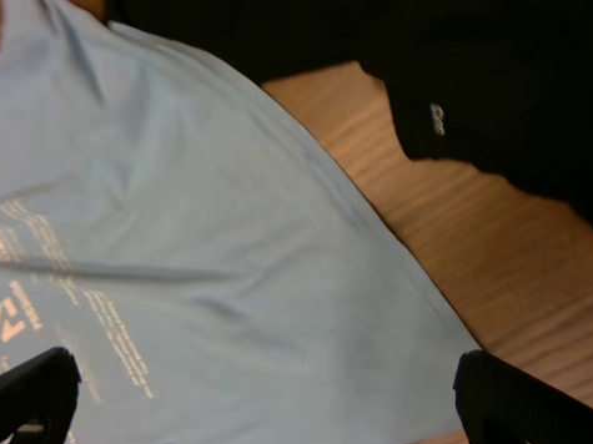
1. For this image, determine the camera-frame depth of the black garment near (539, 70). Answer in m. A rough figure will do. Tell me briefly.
Looks like 0.20 m.
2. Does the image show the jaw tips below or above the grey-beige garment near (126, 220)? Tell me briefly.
In the image, the jaw tips are below the grey-beige garment near (126, 220).
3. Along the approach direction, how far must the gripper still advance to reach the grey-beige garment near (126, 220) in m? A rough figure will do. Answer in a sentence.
That'd be 0.24 m.
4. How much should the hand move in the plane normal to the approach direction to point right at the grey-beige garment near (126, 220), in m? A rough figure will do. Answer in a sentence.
Move 0.12 m left and 0.07 m down.
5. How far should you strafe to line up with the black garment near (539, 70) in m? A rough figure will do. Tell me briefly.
0.13 m right.
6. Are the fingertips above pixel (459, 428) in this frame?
Yes.
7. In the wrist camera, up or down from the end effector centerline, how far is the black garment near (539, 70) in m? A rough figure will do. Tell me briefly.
Around 0.06 m up, I think.
